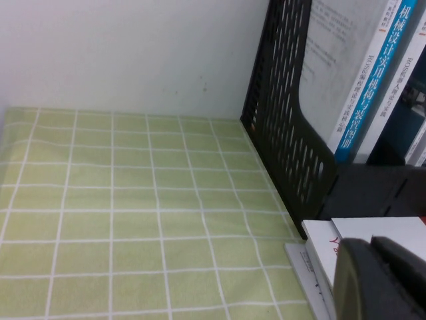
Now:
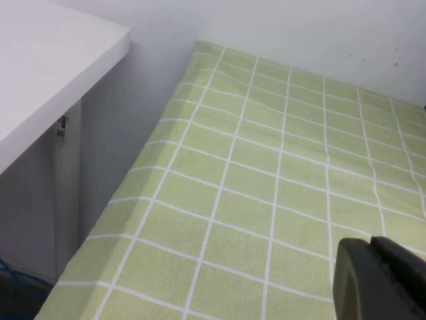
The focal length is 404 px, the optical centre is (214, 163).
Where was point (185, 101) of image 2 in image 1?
[1, 186]
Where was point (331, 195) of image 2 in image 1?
[164, 242]
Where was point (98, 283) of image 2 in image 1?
out of view
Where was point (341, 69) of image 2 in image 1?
[160, 104]
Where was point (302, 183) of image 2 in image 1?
[136, 238]
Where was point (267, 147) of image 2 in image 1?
[97, 211]
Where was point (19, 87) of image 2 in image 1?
out of view
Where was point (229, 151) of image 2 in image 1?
[57, 230]
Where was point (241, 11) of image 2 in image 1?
[44, 71]
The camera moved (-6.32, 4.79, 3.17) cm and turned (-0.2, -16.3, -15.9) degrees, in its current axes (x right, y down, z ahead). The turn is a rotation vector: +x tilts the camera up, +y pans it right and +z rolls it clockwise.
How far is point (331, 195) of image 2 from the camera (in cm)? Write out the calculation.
Match in image 1: (164, 242)
Lens distortion: small
Without the rotation = (164, 242) rotated by (0.2, 16.3, 15.9) degrees = (259, 240)
Parallax in x = 259 - 331 = -72 px
Pixels from centre = 259 - 214 = 45 px
Depth = (focal length * move right - pixels from centre * move ahead) / parallax = (404 * (-6.32) - 45 * 3.17) / (-72) = (-2553.28 - 142.65) / (-72) = -2695.93 / (-72) = 37.4 cm
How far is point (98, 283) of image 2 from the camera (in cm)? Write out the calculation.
Match in image 1: out of view, so can't triangulate
Estimated depth ≈ 25.3 cm
